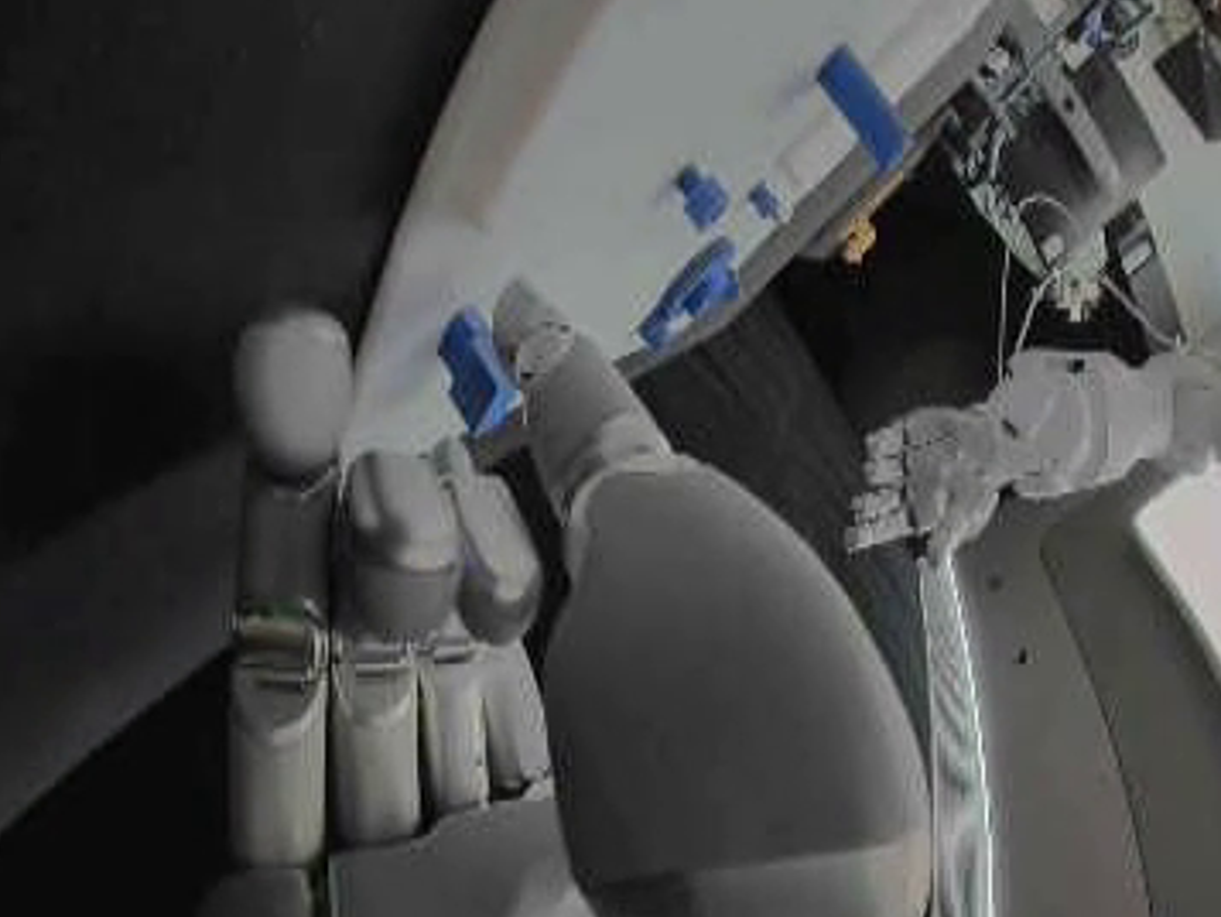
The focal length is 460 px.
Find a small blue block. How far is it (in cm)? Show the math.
Position in the image: (709, 278)
Endpoints: (642, 324), (733, 263)
Apparent size = sqrt((733 - 642)^2 + (324 - 263)^2) = 110 px
Physical size: about 7.0 cm
Depth = focal length * physical size / apparent size = 460 * 7.0 / 110 = 29.3 cm
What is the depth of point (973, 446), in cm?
32.6
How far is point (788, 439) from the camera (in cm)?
154.1
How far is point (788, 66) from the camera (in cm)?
10.3
